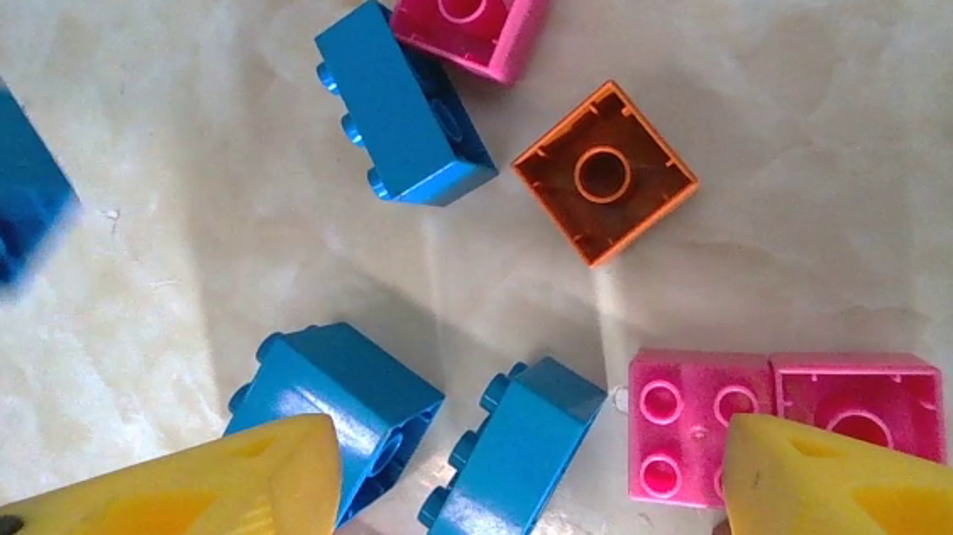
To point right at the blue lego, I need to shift 6 mm left and 46 mm down.
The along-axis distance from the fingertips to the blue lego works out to 37 mm.
